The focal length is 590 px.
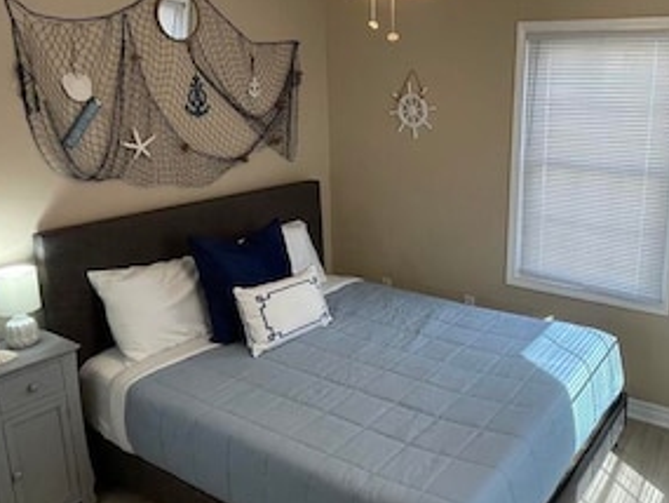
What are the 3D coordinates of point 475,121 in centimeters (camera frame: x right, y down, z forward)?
(86, -79, 336)

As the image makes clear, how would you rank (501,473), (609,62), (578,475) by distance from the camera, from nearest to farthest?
(501,473) → (578,475) → (609,62)

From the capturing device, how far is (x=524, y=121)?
3.16 metres

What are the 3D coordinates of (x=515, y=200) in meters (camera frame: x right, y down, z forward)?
(1.09, -0.31, 3.31)

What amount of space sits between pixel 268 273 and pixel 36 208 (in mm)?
1041

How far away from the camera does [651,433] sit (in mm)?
2998

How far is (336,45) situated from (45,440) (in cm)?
269

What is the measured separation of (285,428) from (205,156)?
1.77 meters

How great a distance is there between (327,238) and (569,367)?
225cm

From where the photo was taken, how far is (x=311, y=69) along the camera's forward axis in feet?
12.9

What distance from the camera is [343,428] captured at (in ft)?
7.30

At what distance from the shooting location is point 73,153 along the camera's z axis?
299 centimetres

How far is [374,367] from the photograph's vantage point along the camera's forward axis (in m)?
2.65

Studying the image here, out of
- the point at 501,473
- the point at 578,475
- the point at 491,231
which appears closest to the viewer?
the point at 501,473

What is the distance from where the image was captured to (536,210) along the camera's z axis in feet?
10.8

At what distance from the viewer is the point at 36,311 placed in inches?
114

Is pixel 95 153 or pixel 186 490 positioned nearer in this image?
pixel 186 490

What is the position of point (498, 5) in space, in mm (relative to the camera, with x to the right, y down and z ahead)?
(935, -1385, 3086)

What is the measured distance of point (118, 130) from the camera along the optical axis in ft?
10.2

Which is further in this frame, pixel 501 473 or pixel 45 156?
pixel 45 156

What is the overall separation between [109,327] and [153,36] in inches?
56.3

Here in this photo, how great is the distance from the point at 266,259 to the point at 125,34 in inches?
50.1

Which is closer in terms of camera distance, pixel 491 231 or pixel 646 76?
pixel 646 76
